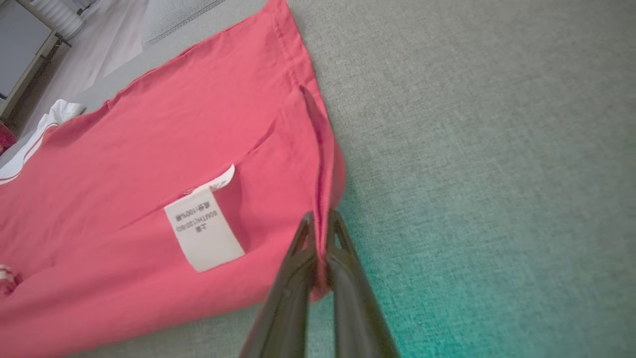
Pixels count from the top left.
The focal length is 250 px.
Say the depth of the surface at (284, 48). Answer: 17.7 cm.
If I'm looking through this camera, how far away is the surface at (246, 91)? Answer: 17.4 cm.
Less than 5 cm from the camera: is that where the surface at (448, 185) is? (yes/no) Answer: No.
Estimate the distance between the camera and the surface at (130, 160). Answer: 18.8 cm.
